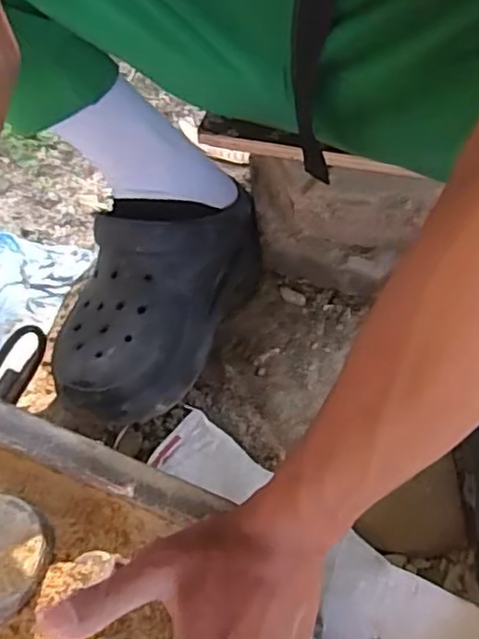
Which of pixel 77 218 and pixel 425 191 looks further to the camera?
pixel 77 218

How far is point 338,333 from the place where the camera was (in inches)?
22.61

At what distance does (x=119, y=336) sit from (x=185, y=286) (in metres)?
0.071

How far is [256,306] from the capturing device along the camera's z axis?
600mm

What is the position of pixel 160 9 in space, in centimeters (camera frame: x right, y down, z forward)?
(-4.6, -19.2, 39.3)

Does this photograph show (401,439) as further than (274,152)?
No

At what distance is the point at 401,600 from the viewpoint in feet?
1.343

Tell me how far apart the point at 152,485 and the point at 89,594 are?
0.091 metres

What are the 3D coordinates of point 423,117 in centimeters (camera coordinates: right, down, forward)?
(10.8, -11.8, 34.6)

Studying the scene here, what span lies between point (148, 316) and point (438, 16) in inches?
12.18

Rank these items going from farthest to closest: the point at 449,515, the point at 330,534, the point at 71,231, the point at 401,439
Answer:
the point at 71,231
the point at 449,515
the point at 330,534
the point at 401,439

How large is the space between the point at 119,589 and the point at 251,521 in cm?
6.9

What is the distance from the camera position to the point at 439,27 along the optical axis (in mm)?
295

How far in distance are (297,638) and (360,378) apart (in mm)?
175

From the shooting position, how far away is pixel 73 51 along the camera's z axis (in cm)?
47.4

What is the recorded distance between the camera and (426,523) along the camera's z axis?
468mm

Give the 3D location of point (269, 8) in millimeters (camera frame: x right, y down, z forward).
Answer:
(19, -183, 363)

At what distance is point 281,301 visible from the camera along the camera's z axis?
1.958 ft

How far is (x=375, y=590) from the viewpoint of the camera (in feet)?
1.370

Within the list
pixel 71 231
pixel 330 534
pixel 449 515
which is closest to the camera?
pixel 330 534

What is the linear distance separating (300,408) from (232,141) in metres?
0.238

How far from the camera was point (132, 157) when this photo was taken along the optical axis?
0.526 metres

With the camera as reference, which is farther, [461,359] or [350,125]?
[350,125]
